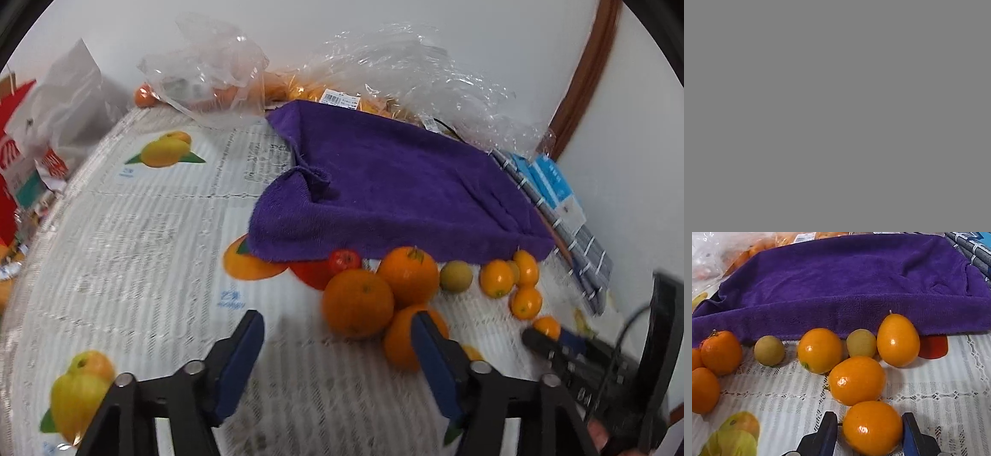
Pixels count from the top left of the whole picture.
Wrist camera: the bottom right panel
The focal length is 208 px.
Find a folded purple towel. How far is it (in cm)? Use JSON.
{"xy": [852, 288], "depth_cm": 23.3}
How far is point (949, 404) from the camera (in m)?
0.134
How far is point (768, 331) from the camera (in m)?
0.177
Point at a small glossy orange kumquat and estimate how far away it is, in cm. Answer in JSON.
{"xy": [872, 427], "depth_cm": 10.0}
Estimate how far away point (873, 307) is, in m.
0.161
